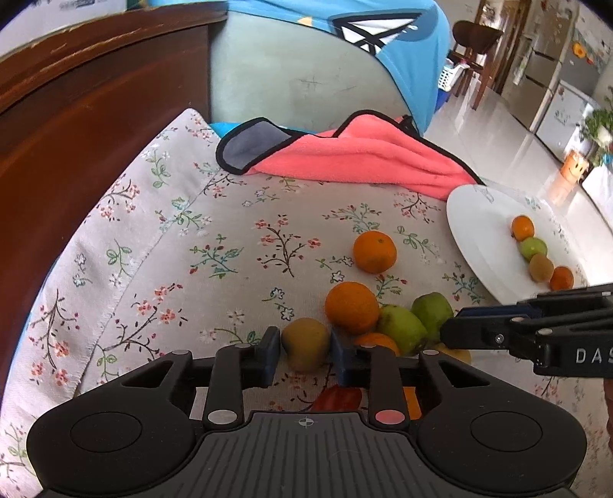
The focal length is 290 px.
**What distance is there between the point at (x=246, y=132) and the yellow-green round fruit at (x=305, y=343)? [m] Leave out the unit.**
0.233

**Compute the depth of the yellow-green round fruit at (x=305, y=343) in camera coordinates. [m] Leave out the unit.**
0.145

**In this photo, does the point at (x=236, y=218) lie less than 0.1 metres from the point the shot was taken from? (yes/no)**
No.

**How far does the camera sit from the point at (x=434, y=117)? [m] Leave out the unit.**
1.429

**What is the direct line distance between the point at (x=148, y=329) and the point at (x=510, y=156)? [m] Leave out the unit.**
1.939

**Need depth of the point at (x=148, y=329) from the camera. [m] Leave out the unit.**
0.162

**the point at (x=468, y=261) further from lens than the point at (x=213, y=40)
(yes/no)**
No.

